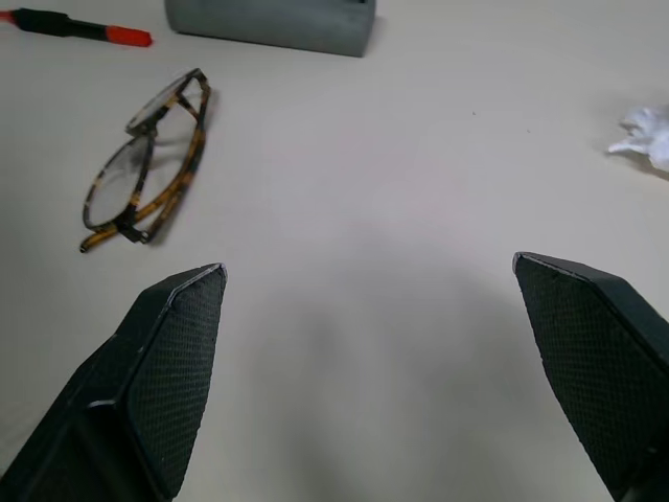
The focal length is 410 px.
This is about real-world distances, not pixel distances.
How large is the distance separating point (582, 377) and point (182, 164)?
201 millimetres

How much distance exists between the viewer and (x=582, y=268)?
8.0 centimetres

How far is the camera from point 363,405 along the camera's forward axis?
0.138 m

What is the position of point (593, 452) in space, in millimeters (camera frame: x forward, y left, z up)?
(71, -46, -35)

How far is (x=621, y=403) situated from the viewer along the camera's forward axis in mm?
64

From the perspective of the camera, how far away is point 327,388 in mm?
142

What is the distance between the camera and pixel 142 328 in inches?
2.55

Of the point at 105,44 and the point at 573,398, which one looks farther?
the point at 105,44

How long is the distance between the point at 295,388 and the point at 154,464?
0.081 meters

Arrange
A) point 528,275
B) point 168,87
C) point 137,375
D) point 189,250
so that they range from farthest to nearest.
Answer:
1. point 168,87
2. point 189,250
3. point 528,275
4. point 137,375

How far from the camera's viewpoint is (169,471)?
66 mm

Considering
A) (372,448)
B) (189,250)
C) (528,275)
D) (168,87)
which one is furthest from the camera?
(168,87)

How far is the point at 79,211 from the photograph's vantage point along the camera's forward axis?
200 millimetres

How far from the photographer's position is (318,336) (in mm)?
152

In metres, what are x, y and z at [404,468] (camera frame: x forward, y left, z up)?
(0.119, -0.021, -0.063)

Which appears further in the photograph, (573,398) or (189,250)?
(189,250)

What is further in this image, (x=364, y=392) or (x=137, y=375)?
(x=364, y=392)

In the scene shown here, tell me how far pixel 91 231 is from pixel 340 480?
15.6cm

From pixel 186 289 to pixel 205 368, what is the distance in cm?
1.9

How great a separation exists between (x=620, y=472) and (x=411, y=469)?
0.207 feet

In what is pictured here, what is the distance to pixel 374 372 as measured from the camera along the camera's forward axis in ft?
0.473

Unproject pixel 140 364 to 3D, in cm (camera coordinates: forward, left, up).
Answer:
(6.0, 2.8, -1.7)

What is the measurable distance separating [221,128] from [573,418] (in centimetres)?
22.5
